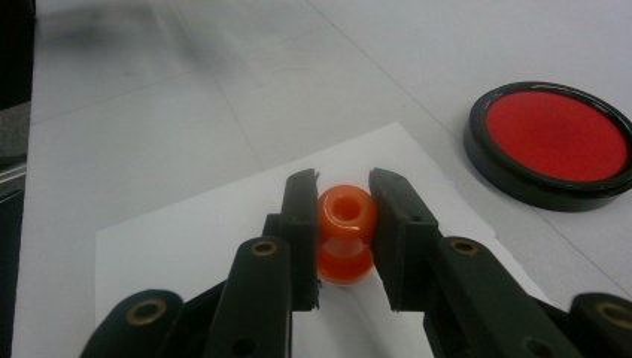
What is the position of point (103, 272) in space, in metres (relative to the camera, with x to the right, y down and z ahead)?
(-0.085, 0.038, 0.129)

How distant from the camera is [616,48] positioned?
195 mm

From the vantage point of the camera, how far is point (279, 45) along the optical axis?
0.715 feet

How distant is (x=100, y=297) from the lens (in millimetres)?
123

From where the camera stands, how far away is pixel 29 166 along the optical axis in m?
0.17

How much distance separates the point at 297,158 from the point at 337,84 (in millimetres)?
60

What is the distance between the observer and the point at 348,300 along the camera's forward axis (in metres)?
0.12

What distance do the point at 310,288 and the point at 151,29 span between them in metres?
0.25

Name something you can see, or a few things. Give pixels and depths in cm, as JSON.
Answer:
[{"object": "small orange spool-shaped plastic stamp", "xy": [345, 231], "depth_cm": 8.6}]

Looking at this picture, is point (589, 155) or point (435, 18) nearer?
point (589, 155)

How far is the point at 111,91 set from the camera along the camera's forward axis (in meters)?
0.20

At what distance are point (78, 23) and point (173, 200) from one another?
0.678 ft

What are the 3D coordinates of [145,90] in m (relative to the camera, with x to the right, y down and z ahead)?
(-0.104, -0.054, 0.198)

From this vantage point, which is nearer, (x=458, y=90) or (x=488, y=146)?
(x=488, y=146)

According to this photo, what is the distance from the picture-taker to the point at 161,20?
247mm

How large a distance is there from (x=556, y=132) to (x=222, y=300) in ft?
0.51

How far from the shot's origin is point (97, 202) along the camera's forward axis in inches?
5.89
